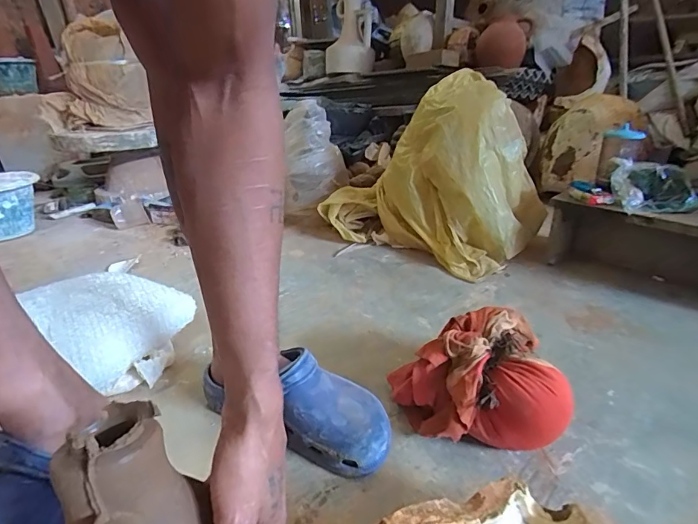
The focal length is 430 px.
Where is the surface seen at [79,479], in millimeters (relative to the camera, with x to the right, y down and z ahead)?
(-159, 128, 253)

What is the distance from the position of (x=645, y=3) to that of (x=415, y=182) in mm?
1793

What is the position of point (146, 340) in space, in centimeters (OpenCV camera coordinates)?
(-30.7, 11.8, 65.1)

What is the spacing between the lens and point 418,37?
1.942 metres

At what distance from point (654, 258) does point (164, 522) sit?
37.36 inches

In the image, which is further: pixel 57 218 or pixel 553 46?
pixel 553 46

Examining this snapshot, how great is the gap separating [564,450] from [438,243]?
0.576m

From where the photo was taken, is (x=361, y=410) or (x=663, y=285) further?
(x=663, y=285)

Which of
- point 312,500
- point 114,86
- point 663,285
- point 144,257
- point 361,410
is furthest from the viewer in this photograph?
point 114,86

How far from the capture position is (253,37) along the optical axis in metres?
0.271

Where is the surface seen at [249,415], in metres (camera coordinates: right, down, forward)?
(-0.072, 0.111, 0.310)

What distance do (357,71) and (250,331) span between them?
7.005 ft

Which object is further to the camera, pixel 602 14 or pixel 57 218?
pixel 602 14

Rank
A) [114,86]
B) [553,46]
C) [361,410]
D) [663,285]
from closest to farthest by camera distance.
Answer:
[361,410] < [663,285] < [114,86] < [553,46]

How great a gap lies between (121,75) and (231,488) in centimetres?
142.9

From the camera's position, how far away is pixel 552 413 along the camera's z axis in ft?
1.533

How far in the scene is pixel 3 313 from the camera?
39.4 centimetres

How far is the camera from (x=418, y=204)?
1041 millimetres

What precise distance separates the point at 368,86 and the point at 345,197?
1.111 meters

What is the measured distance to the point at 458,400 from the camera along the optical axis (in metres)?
0.507

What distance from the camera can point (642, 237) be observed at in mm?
864

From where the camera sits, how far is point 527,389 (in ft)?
1.608

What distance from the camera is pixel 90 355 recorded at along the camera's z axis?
1.964ft
